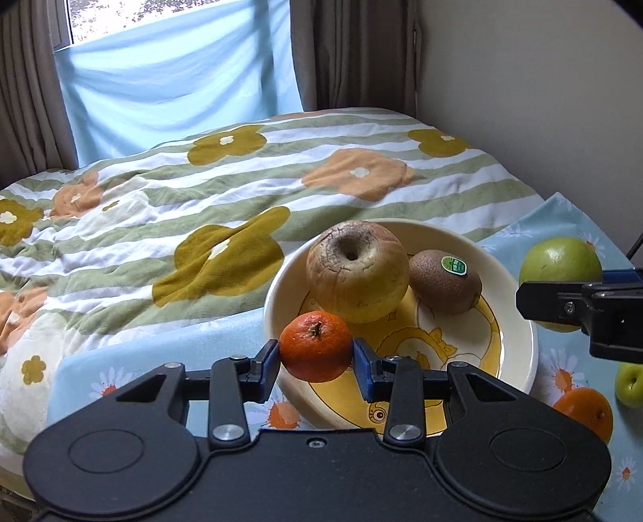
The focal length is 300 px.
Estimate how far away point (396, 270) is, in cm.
19.0
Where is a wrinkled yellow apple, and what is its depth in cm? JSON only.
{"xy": [356, 271], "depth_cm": 18.5}
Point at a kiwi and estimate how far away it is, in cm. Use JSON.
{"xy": [444, 281], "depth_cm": 20.8}
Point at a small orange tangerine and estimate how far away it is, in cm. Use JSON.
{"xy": [316, 345], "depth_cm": 13.7}
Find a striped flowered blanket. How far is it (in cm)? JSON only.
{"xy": [200, 209], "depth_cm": 68.0}
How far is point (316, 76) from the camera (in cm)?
114.8
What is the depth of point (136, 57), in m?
0.867
